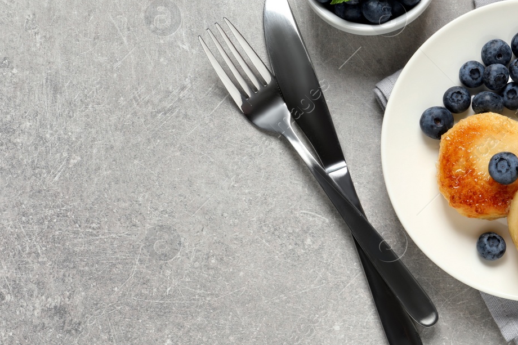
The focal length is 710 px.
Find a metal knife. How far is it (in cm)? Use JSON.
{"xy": [336, 167], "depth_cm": 39.7}
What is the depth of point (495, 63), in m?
0.369
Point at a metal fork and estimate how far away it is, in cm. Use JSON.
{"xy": [278, 120], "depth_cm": 39.7}
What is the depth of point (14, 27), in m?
0.417
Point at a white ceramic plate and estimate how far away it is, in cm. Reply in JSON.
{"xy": [423, 152], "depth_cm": 37.8}
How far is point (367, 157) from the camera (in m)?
0.401
